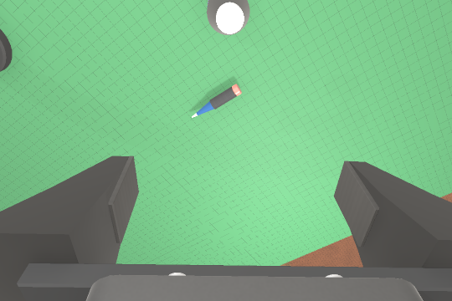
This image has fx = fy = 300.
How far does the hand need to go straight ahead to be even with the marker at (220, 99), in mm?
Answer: 387 mm.
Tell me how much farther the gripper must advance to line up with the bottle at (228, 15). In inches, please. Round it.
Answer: 10 in.
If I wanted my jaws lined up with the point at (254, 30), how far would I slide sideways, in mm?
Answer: 49 mm to the right.
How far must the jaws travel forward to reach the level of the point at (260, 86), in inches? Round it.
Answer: 16 in.
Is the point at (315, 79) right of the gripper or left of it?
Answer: Right.
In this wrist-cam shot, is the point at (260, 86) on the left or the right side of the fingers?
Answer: Right.
